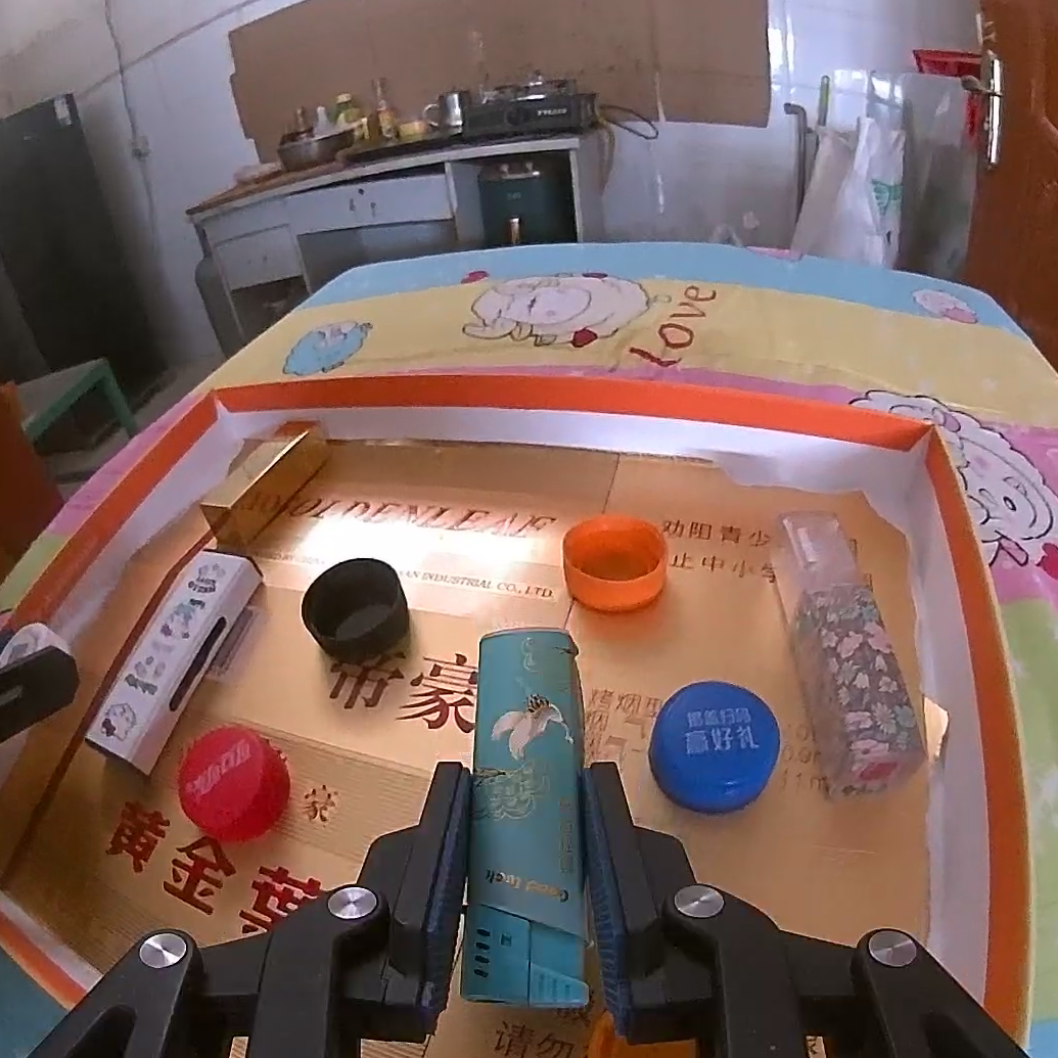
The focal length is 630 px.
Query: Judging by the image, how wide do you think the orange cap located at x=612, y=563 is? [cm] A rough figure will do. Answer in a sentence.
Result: The estimated width of the orange cap located at x=612, y=563 is 3 cm.
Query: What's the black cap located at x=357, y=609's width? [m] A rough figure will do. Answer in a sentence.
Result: To fit around the black cap located at x=357, y=609, the fingers should spread 0.03 m.
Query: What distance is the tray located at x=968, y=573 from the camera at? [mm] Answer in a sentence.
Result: The camera is separated from the tray located at x=968, y=573 by 140 mm.
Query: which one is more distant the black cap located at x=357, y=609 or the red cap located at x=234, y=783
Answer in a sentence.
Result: Of the black cap located at x=357, y=609 and the red cap located at x=234, y=783, the one sitting further away is the black cap.
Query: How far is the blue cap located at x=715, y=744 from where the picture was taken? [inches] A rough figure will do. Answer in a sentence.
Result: Looking through the camera, the blue cap located at x=715, y=744 is about 5 in away.
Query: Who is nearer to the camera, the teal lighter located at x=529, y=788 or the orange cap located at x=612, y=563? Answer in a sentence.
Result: Weighing the teal lighter located at x=529, y=788 against the orange cap located at x=612, y=563 for camera distance, the nearer is the teal lighter.
